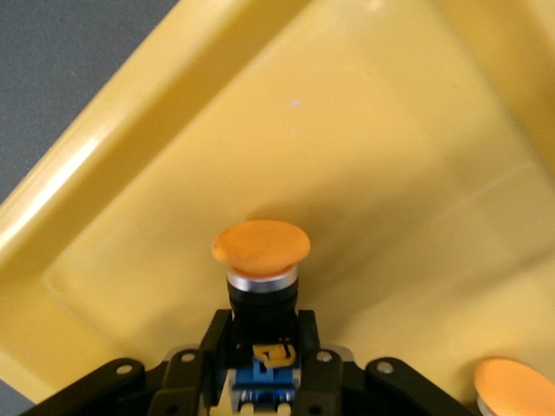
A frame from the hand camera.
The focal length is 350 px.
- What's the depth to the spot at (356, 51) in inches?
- About 5.3 inches
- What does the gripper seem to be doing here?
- Reaching into an empty-looking yellow tray
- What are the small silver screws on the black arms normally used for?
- Holding parts together
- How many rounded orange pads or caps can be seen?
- Two
